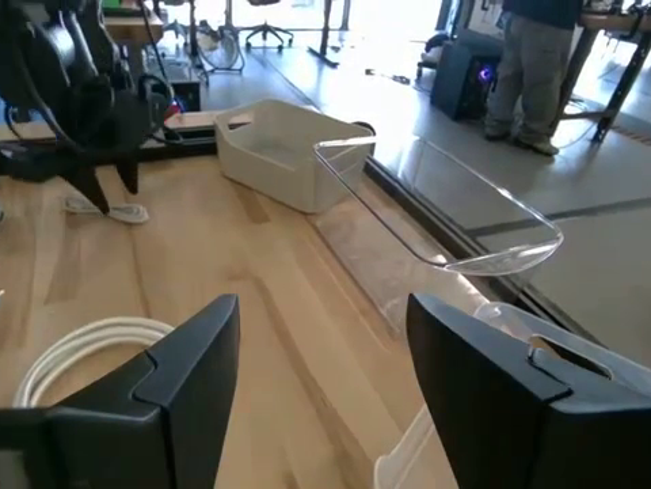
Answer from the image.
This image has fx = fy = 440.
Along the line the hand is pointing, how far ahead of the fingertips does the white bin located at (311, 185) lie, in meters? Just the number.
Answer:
0.427
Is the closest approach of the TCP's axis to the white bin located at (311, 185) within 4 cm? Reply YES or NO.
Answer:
NO.
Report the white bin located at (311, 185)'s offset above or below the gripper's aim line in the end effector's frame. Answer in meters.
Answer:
0.068 down
